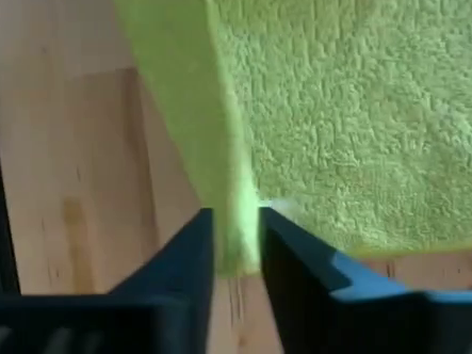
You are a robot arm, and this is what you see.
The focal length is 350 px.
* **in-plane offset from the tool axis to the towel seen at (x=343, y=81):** Right 0.061 m, up 0.033 m.
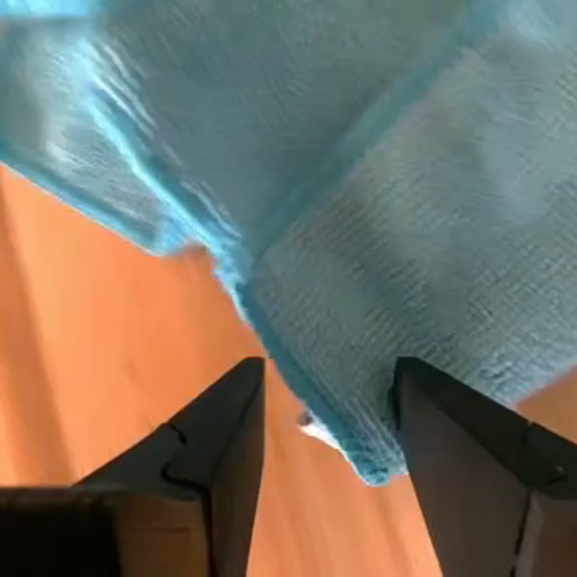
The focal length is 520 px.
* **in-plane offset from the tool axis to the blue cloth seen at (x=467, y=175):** Right 0.028 m, up 0.041 m.
